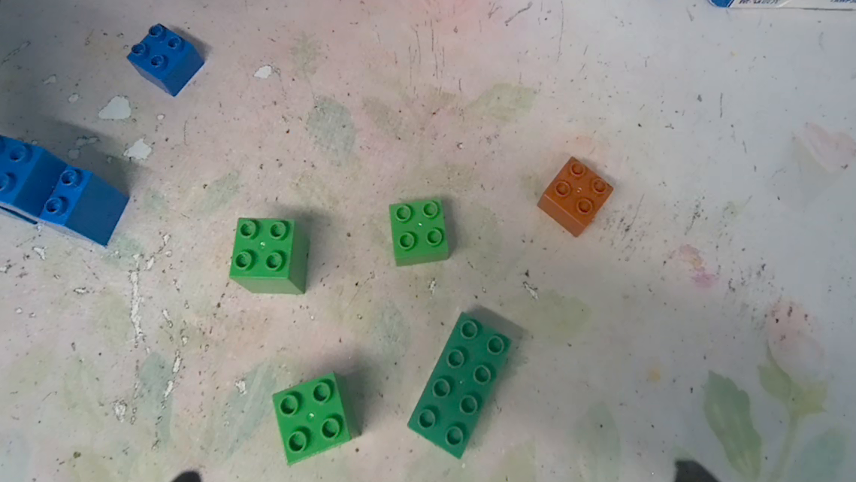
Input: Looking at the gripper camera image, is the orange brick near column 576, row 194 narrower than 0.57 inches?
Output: no
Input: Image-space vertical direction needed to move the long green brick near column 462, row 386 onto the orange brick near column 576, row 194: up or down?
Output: up
